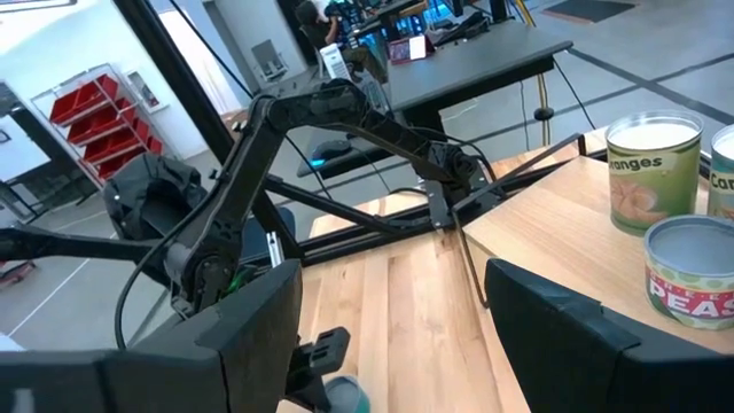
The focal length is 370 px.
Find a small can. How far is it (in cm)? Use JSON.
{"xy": [723, 142], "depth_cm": 28.3}
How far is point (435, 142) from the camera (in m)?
0.634
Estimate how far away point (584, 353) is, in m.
0.066
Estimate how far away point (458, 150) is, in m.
0.643
